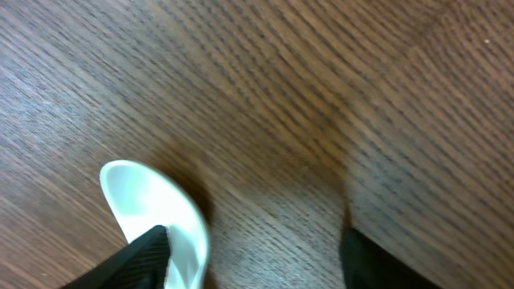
The lateral offset of the white spoon from the gripper fingertips is four centimetres to the left.
The distance between the camera and the white spoon comes out to nine centimetres.
